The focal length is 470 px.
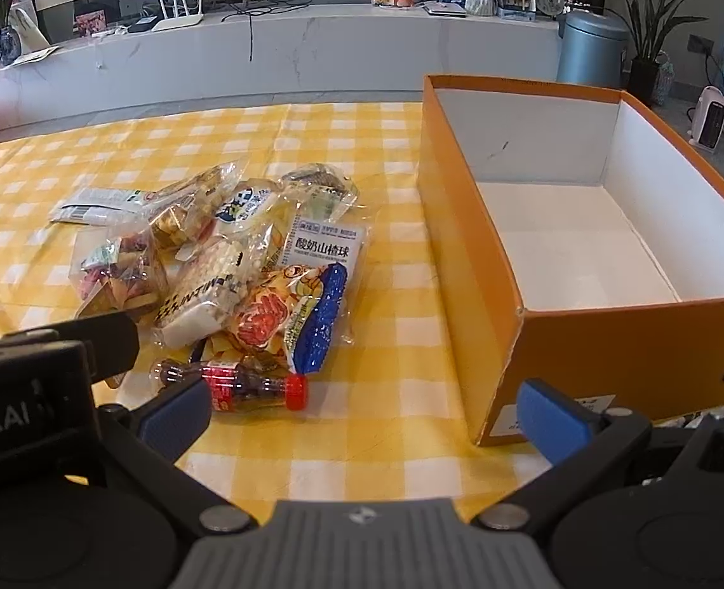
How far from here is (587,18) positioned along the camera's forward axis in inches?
51.58

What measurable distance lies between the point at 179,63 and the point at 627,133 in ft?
5.404

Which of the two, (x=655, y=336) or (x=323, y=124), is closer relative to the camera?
(x=655, y=336)

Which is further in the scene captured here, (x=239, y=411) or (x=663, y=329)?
(x=239, y=411)

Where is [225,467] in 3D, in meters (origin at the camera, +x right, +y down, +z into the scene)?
(-0.078, 0.100, 0.254)

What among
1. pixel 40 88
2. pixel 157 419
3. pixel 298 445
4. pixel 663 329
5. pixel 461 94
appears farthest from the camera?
pixel 40 88

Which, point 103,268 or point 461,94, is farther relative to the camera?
point 461,94

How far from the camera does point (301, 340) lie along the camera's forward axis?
0.903ft

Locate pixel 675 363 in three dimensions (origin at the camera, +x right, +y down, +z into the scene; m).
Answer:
(0.167, 0.040, 0.214)

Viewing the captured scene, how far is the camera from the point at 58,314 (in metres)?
0.335

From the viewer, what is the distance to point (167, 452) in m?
0.103

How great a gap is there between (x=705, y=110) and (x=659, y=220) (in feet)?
5.124

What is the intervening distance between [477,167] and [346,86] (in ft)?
4.485

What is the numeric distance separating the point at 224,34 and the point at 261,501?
1.678 metres

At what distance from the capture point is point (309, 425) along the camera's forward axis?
27.5 centimetres

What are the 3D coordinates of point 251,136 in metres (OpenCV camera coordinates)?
(-0.133, -0.187, 0.540)

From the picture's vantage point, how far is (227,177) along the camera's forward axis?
37.5 cm

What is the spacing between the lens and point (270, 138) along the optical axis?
1.760 feet

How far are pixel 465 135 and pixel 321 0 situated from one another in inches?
62.09

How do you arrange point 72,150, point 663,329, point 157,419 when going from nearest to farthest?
1. point 157,419
2. point 663,329
3. point 72,150

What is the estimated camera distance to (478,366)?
250mm

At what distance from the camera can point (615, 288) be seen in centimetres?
35.3

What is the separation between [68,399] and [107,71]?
1953 millimetres
